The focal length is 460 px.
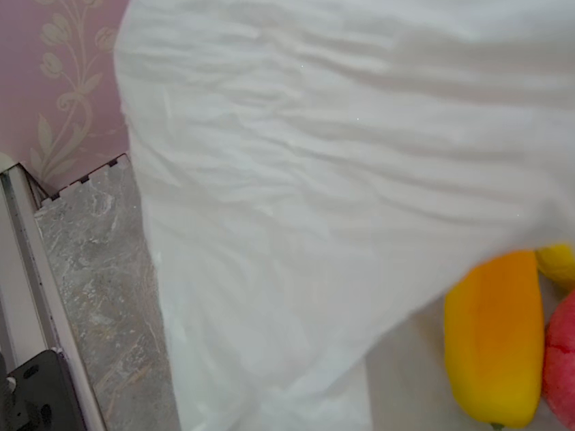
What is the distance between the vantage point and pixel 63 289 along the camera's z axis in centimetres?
35.7

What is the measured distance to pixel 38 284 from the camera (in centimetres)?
36.6

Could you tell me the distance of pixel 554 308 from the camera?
0.246 m

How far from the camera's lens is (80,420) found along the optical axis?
0.944 feet

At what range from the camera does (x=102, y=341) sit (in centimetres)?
32.2

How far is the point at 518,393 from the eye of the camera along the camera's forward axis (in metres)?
0.210

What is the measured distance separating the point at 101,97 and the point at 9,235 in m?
0.150

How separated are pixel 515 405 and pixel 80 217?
1.144 ft

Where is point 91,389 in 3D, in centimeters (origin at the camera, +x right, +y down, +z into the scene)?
(-12.6, 10.6, 30.3)

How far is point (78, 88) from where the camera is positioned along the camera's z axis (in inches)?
17.65

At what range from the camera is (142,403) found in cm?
28.9

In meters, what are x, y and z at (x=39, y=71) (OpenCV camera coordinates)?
(-0.220, -0.120, 0.423)

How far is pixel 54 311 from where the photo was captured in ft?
1.139

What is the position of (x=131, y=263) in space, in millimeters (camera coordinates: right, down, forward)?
(-118, 35, 358)
